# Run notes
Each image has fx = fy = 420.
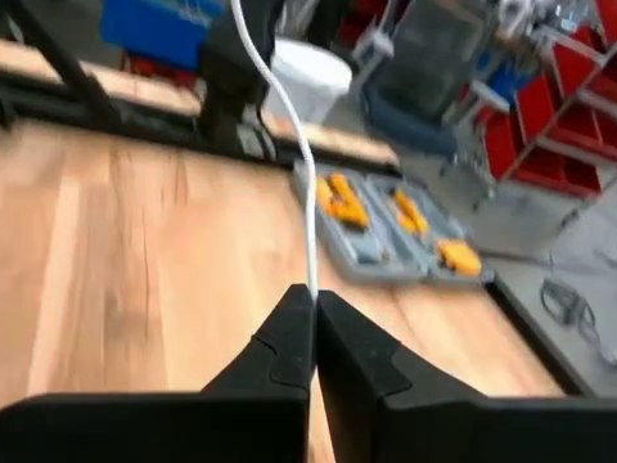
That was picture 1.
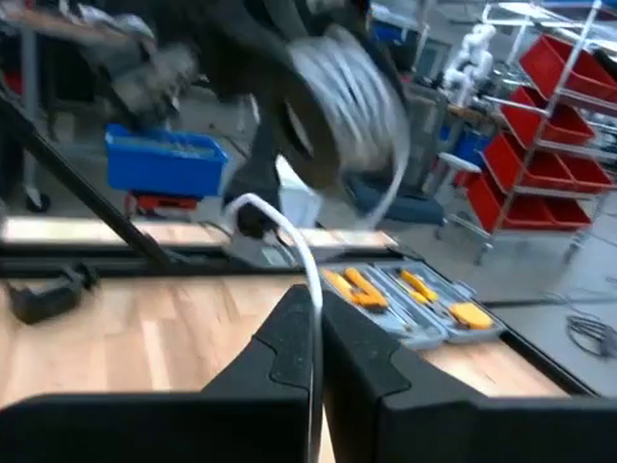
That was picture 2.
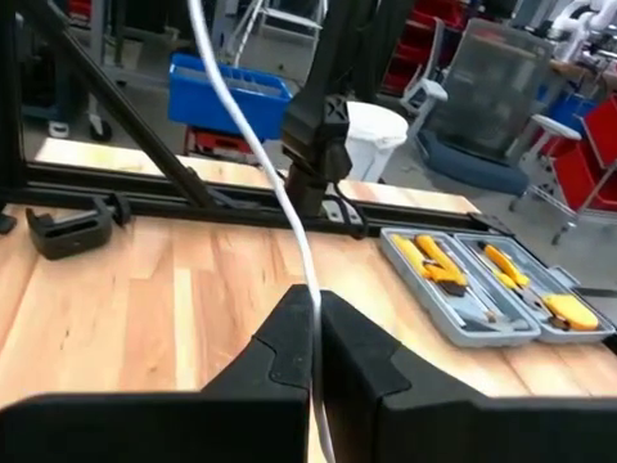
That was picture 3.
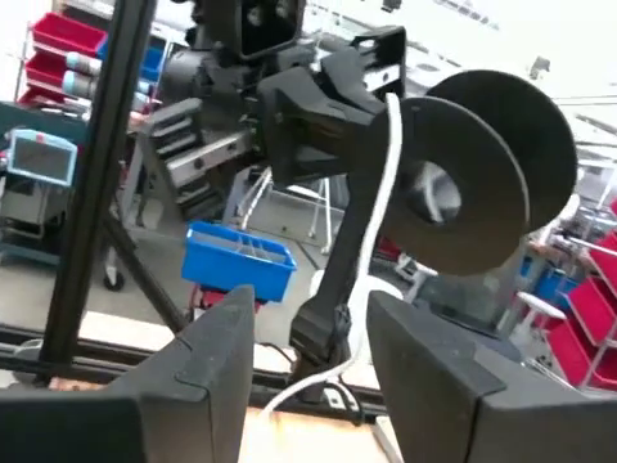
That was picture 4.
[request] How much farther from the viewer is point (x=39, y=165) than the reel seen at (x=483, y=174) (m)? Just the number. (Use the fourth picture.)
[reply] 1.82
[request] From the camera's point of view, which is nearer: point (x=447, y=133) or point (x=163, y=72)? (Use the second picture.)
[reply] point (x=163, y=72)
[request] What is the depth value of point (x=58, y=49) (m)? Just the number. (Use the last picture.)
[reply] 3.30
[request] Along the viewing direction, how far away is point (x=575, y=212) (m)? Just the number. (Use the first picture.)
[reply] 3.70
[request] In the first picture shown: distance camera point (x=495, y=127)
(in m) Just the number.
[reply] 3.10
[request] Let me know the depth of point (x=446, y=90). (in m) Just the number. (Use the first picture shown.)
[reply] 2.37
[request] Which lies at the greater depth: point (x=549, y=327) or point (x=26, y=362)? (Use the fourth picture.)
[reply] point (x=549, y=327)
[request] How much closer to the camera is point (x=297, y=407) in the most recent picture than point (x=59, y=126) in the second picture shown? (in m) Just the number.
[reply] 1.88
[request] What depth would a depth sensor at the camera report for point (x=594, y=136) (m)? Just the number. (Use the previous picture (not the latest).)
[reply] 2.83
